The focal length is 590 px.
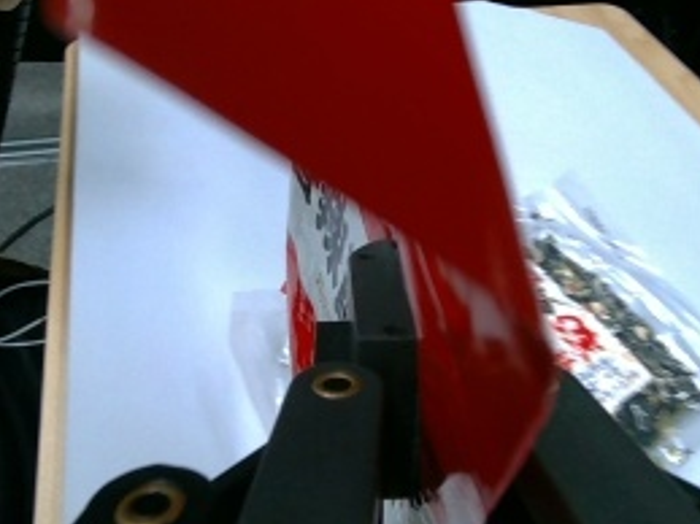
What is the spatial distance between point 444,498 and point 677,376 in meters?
0.30

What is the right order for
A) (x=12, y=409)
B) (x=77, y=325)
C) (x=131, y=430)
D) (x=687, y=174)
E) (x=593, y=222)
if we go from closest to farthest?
(x=131, y=430) → (x=77, y=325) → (x=12, y=409) → (x=593, y=222) → (x=687, y=174)

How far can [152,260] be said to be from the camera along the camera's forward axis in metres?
0.36

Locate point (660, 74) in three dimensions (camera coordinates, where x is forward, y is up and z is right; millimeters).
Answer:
(564, 183, 303)

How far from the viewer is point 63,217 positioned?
384mm

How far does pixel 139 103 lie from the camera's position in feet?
1.50

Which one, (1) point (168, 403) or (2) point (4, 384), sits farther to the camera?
(2) point (4, 384)

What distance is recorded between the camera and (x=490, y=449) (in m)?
0.07

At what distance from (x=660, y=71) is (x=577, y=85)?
11.6 centimetres

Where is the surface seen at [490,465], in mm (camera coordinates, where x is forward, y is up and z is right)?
(65, -22, 15)

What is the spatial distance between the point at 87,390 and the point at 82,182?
0.522 ft

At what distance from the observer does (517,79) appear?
517mm

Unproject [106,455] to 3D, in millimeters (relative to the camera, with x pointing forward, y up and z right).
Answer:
(286, -93, -118)

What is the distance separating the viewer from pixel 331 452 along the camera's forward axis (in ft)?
0.20

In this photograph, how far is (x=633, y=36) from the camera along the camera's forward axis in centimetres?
60.8

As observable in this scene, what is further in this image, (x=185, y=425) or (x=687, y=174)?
(x=687, y=174)

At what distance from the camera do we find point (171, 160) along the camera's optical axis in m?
0.42

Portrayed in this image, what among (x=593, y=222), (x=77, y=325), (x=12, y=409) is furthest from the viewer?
(x=593, y=222)

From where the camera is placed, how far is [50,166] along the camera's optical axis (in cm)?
133.5

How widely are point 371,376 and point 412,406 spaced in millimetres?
12

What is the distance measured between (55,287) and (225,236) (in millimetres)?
105

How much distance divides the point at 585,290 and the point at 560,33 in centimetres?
33.7
